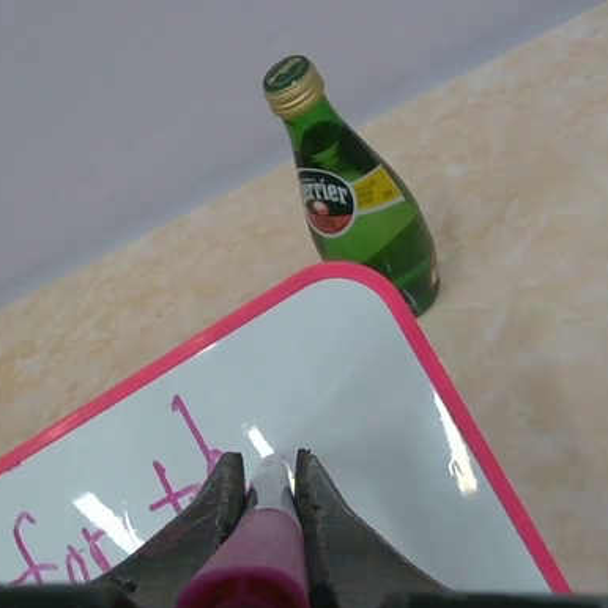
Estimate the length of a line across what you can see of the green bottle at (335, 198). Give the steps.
True size ≈ 5.3 cm
Endpoints: (307, 220), (383, 162)
Size in pixels = √((383 − 307)² + (220 − 162)²) = 96 px
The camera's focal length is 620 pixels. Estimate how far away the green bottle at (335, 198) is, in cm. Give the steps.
Depth = focal length × true size / size in pixels = 620 × 5.3 / 96 = 34.2 cm
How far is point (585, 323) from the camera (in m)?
0.370
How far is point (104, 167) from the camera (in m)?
0.575
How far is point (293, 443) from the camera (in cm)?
21.5
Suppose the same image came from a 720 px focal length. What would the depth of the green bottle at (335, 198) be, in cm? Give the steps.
Depth = focal length × true size / size in pixels = 720 × 5.3 / 96 = 39.8 cm
